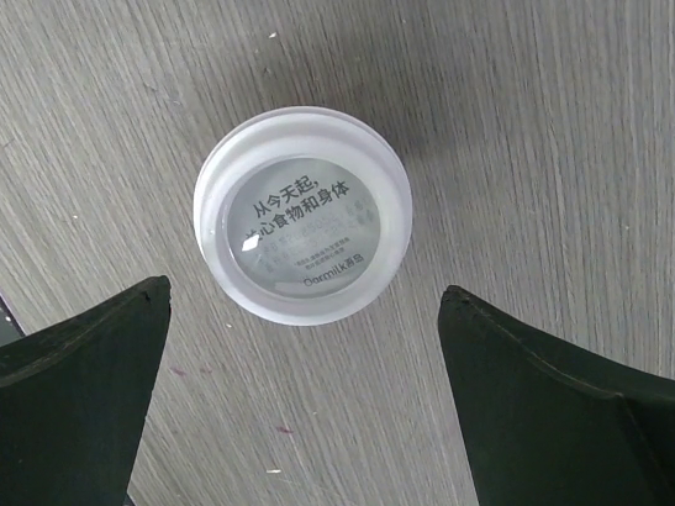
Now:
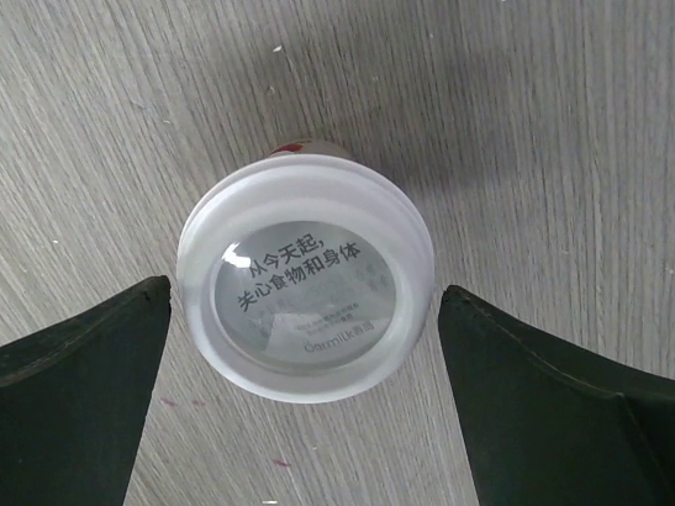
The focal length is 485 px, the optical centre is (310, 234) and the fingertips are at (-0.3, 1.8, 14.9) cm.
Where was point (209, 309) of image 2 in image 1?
[223, 246]
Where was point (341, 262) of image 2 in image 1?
[333, 199]
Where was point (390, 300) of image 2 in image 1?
[376, 231]
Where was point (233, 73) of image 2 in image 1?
[235, 57]
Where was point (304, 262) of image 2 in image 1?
[302, 201]
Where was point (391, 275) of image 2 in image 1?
[376, 207]
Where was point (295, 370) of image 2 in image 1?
[298, 299]
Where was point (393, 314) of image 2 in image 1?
[378, 242]
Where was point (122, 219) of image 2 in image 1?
[136, 193]
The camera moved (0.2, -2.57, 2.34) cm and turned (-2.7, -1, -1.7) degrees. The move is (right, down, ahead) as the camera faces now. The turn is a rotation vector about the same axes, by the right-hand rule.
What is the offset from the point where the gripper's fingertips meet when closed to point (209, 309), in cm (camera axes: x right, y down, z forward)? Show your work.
In image 1: (223, 246)
Lens distortion: small
Without the rotation = (223, 246) rotated by (2.7, 1, 1.7) degrees = (232, 221)
Disparity in y = 221 - 309 = -88 px
Pixels from centre = 221 - 234 = -13 px
Depth = (focal length × move down - pixels from centre × move ahead) / disparity = (485 × (-2.57) - (-13) × 2.34) / (-88) = (-1246.45 - (-30.42)) / (-88) = -1216.03 / (-88) = 13.8 cm
Right of the camera = (x - centre x) × depth / focal length = (209 - 310) × 13.8 / 485 = -2.9 cm
Down from the camera = (y - centre y) × depth / focal length = (309 - 234) × 13.8 / 485 = 2.1 cm
From the fingertips = (right, down, depth) - fingertips = (-2.9, 2.1, 13.8) - (-0.3, 1.8, 14.9) = (-2.6, 0.3, -1.1) cm
Between the fingers? maybe
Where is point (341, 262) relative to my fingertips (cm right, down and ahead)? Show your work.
In image 1: (333, 199)
Lens distortion: small
Without the rotation = (333, 199) rotated by (2.7, 1, 1.7) degrees = (343, 177)
Disparity in y = 177 - 262 = -85 px
Pixels from centre = 177 - 234 = -57 px
Depth = (focal length × move down - pixels from centre × move ahead) / disparity = (485 × (-2.57) - (-57) × 2.34) / (-85) = (-1246.45 - (-133.38)) / (-85) = -1113.07 / (-85) = 13.1 cm
Right of the camera = (x - centre x) × depth / focal length = (341 - 310) × 13.1 / 485 = 0.8 cm
Down from the camera = (y - centre y) × depth / focal length = (262 - 234) × 13.1 / 485 = 0.8 cm
From the fingertips = (right, down, depth) - fingertips = (0.8, 0.8, 13.1) - (-0.3, 1.8, 14.9) = (1.1, -1.0, -1.8) cm
Between the fingers? no
